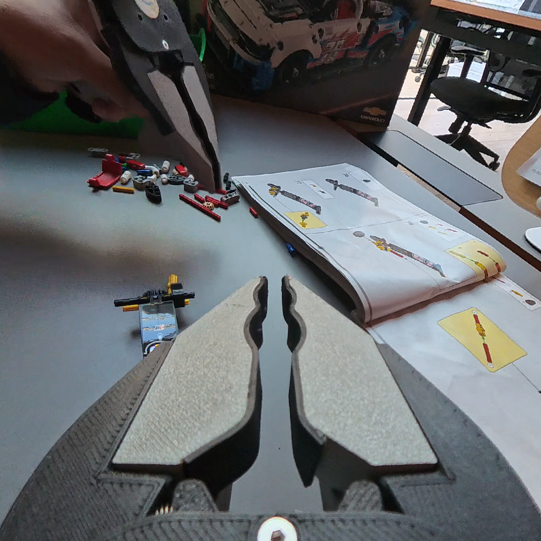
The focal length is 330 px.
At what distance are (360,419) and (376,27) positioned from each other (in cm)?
68.8

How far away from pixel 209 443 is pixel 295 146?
1.774 feet

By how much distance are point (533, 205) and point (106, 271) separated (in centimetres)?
42.5

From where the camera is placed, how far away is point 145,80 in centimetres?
26.8

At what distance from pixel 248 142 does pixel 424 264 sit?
1.118 ft

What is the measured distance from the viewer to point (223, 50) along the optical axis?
2.127 ft

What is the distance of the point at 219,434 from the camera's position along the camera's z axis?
0.066 metres

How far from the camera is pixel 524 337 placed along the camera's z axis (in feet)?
0.922

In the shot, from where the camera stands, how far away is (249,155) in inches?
19.89

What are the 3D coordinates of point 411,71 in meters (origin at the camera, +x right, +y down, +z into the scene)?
(1.782, -2.454, 4.511)

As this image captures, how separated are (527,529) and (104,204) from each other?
0.404 metres

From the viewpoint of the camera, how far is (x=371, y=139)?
0.620 meters

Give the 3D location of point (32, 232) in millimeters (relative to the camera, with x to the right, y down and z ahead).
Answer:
(-221, -32, 321)

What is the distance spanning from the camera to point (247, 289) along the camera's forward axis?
0.123 m

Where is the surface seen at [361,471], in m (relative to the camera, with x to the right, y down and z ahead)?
(0.018, 0.039, 0.059)

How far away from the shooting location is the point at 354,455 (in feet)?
0.200

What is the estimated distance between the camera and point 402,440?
64mm
